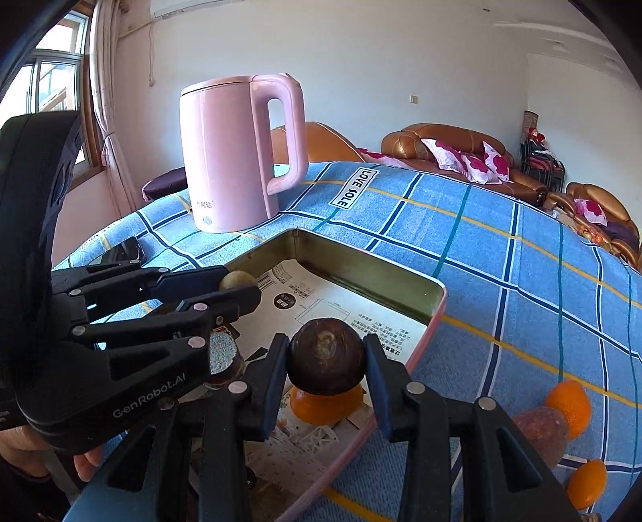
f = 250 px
**What's the spatial distance between the spot at pixel <317, 400> and the spot at pixel <351, 252>?
1) 23.5 cm
2) 6.1 cm
3) 12.0 cm**
3) 12.0 cm

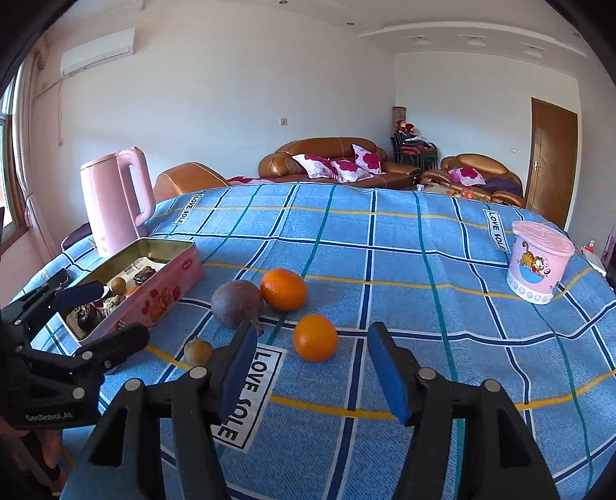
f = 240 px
**What's the spatial distance between the spot at pixel <180, 198> and the spot at pixel <176, 405>?
1) 56.4 cm
2) 29.0 cm**
1) 56.4 cm

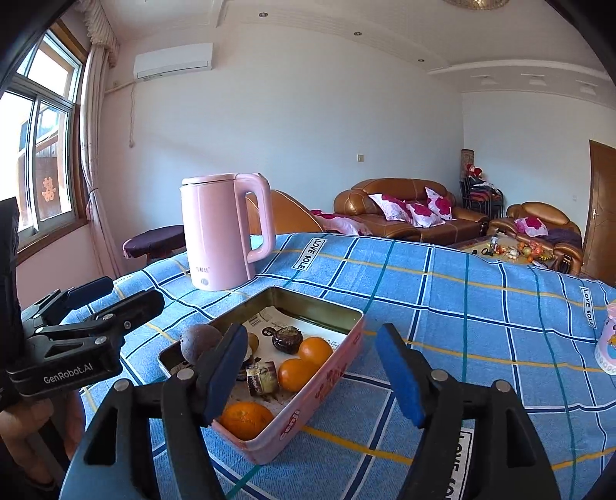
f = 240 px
**What's the spatial distance between the spot at pixel <296, 183> and the spot at pixel <318, 328>?
1) 661.6 cm
2) 229.8 cm
3) 390.0 cm**
2) 229.8 cm

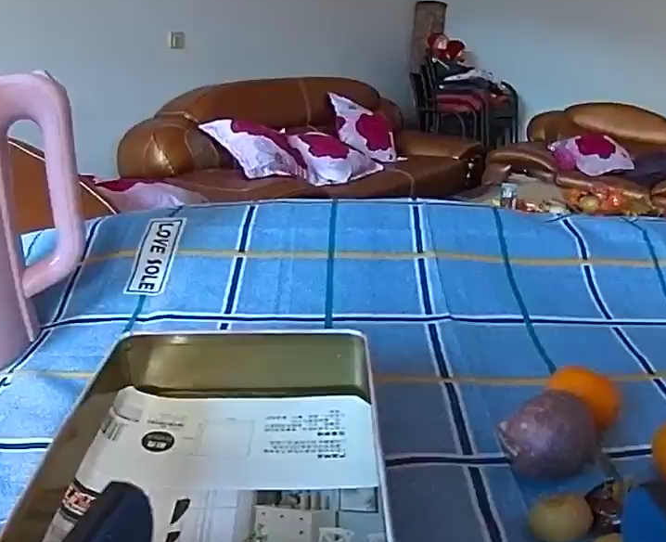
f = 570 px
**What's the spatial distance between the spot at pixel <326, 446> and the spot at pixel <150, 397>?
1) 8.3 cm
2) 11.7 cm**
2) 11.7 cm

